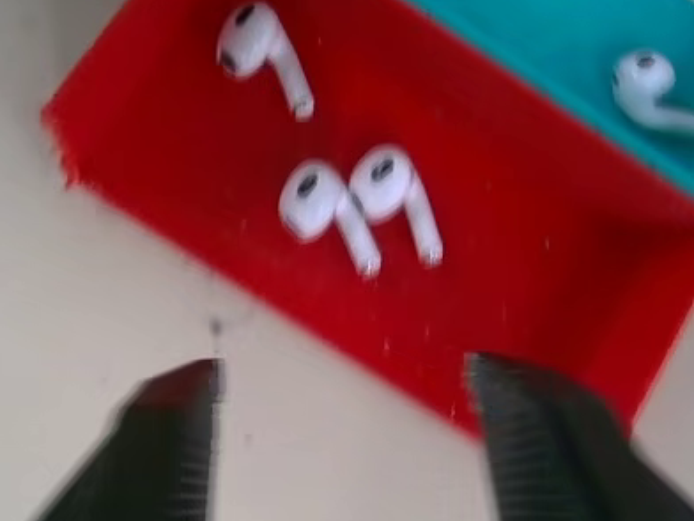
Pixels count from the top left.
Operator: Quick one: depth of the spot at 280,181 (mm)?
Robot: 210 millimeters.
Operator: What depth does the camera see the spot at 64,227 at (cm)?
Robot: 19.8 centimeters.
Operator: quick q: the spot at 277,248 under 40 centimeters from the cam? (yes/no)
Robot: Yes.
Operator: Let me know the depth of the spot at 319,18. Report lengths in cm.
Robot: 21.3 centimeters.
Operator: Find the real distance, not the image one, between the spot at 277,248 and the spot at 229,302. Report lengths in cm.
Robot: 2.1 centimeters.
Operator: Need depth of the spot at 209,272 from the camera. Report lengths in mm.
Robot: 203 millimeters.
